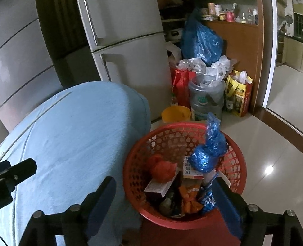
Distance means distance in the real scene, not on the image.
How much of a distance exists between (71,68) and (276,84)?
258.2 cm

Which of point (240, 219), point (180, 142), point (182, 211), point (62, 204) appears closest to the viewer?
point (240, 219)

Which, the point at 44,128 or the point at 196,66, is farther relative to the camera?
the point at 196,66

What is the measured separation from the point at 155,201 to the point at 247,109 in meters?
1.211

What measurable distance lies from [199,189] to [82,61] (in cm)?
151.5

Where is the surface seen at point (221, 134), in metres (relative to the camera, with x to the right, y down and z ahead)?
(0.145, 0.023, 0.279)

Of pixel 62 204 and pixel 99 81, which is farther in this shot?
pixel 99 81

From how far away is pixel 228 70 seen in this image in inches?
41.36

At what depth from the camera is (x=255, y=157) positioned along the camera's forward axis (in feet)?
2.577

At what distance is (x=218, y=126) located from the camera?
27.2 cm

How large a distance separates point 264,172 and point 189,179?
75.3 centimetres

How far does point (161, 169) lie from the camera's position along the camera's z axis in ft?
0.982

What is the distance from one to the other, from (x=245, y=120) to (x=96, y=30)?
1.297 metres

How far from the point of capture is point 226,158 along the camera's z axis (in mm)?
291

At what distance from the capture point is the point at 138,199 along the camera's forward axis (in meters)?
0.246

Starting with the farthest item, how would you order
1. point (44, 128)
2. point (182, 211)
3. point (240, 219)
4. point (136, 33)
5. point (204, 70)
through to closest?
point (204, 70) > point (136, 33) > point (44, 128) > point (182, 211) > point (240, 219)

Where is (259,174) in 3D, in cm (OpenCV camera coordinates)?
(67.3, 30.9, 68.5)

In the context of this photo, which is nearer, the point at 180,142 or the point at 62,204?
the point at 62,204

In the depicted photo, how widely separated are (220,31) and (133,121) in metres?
1.221

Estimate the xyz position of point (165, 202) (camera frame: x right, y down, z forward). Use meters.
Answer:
(0.028, 0.165, 0.273)

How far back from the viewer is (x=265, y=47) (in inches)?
28.87

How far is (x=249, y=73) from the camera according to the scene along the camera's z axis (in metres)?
0.955

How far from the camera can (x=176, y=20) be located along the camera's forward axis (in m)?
1.175
